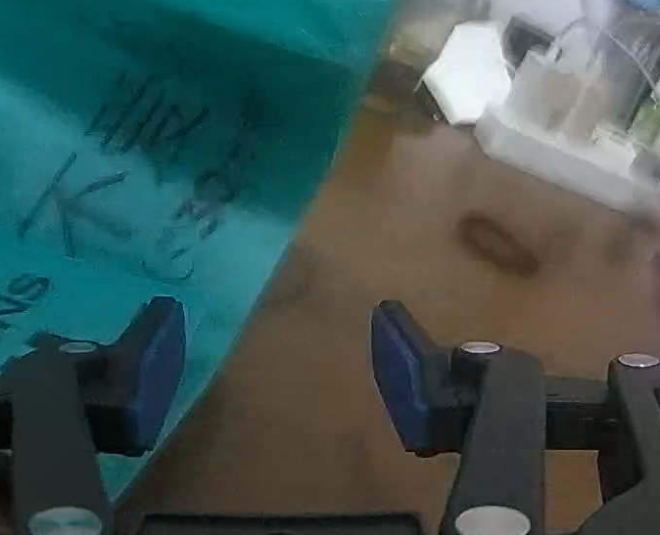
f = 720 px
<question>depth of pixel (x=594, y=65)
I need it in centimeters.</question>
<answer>71.6 centimeters.</answer>
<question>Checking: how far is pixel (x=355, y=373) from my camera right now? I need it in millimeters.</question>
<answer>249 millimeters.</answer>
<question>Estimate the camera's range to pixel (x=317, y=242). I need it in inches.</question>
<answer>12.6 inches.</answer>
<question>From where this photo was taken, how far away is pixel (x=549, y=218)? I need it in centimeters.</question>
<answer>48.6 centimeters.</answer>
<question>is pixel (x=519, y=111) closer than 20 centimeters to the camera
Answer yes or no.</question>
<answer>No.</answer>
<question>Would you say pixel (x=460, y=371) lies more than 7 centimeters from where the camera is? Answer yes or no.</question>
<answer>Yes.</answer>
